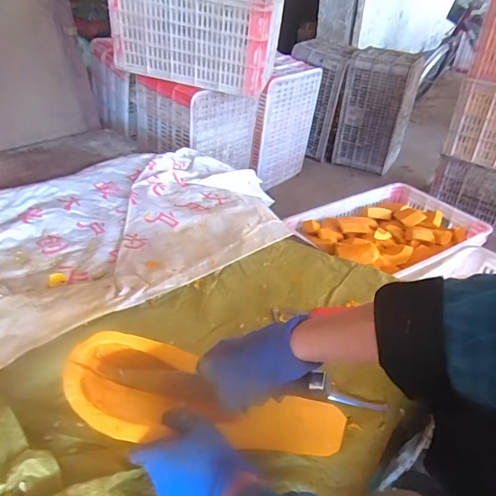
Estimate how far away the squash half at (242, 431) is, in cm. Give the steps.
Opposite edges: (63, 369), (339, 450)
True span: about 37.5 cm
Span in the image = sqrt((339 - 63)^2 + (450 - 369)^2) = 288 px
Focal length: about 400 px
Distance from the camera = focal length * true span / span in the image = 400 * 37.5 / 288 = 52.1 cm
